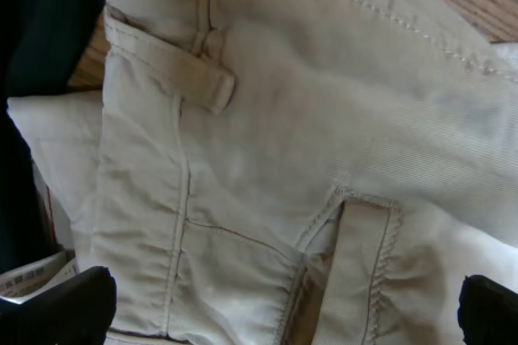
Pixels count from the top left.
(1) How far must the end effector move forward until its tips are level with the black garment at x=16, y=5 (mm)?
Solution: 72 millimetres
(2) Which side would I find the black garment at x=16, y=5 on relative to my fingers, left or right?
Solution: left
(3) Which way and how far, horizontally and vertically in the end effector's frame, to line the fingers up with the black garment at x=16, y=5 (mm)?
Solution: 100 millimetres left / 66 millimetres up
